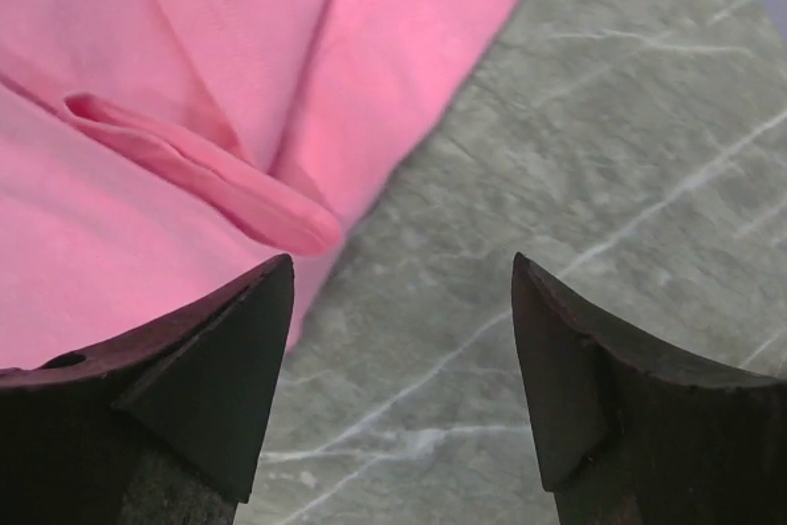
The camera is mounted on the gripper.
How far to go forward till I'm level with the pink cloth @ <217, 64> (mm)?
78 mm.
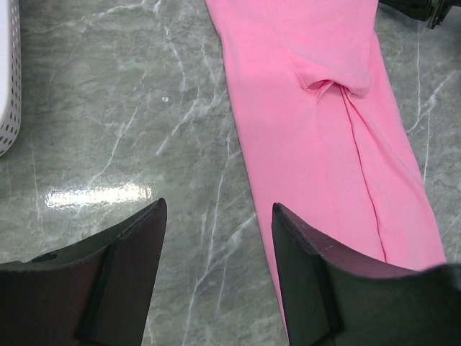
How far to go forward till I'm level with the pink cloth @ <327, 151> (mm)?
178 mm.
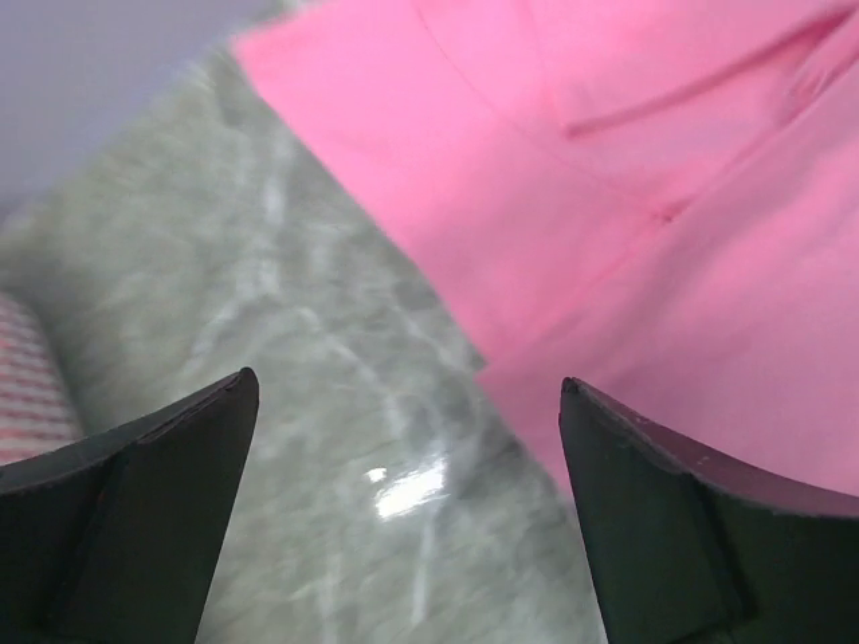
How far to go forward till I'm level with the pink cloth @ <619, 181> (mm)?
116 mm.
